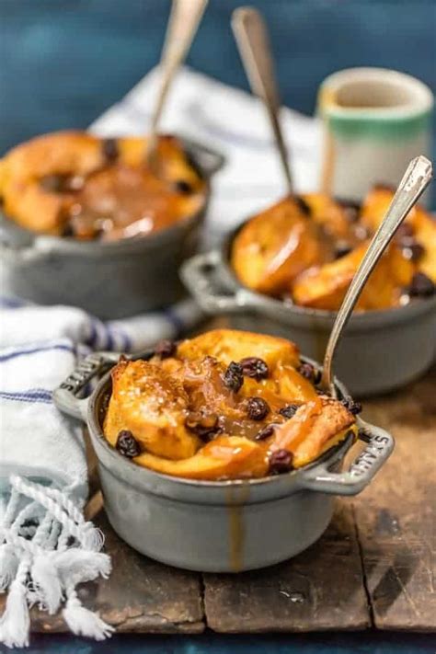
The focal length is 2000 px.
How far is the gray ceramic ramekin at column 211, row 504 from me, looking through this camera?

75.9 cm

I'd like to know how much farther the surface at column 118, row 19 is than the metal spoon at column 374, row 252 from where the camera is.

50.5 cm

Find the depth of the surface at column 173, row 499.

76.3 cm

